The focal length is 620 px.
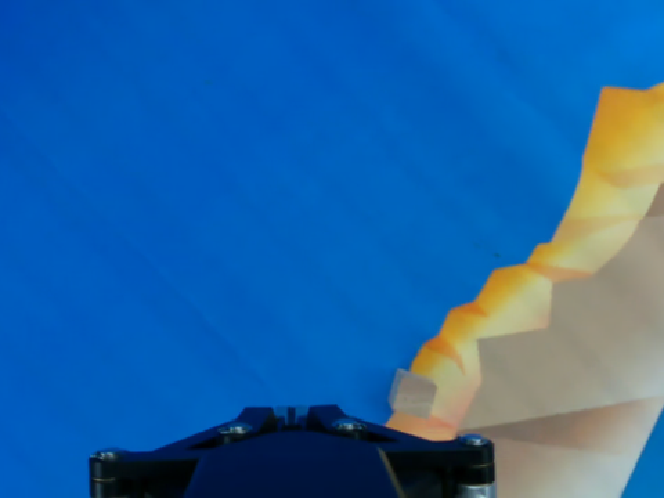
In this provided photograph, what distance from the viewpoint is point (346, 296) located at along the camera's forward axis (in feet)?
1.153

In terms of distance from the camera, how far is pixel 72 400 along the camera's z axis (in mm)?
346

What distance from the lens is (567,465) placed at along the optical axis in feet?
1.196

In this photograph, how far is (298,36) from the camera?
0.343 m

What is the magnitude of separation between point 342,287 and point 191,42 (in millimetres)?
158

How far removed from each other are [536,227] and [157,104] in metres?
0.220

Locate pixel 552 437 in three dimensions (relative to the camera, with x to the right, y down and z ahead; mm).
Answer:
(125, 107, 363)

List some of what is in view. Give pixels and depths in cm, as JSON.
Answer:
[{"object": "cloth", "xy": [125, 208], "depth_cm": 34.2}]

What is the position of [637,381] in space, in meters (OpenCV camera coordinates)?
(0.172, 0.075, 0.363)

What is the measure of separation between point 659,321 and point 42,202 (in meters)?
0.351

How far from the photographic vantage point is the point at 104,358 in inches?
13.62

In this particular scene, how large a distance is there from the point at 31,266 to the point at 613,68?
339mm

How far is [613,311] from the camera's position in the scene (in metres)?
0.360

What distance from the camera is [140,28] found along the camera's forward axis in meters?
0.339

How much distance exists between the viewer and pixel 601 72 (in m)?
0.352
